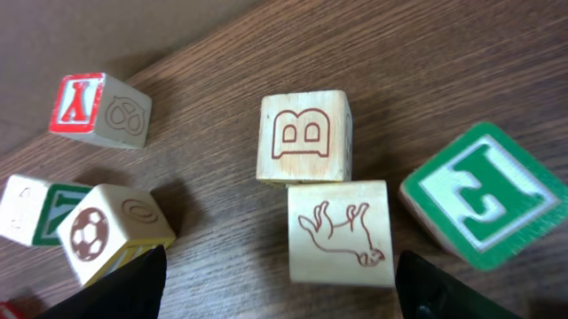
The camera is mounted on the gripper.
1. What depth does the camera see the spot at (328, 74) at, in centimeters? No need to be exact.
13 centimeters
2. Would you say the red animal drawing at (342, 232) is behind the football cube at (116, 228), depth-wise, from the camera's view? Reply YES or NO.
NO
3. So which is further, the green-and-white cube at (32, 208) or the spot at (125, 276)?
the green-and-white cube at (32, 208)
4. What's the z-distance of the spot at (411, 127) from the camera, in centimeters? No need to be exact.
11 centimeters
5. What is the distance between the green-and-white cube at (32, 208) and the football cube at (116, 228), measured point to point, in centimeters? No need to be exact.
5 centimeters
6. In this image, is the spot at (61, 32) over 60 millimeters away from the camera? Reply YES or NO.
YES
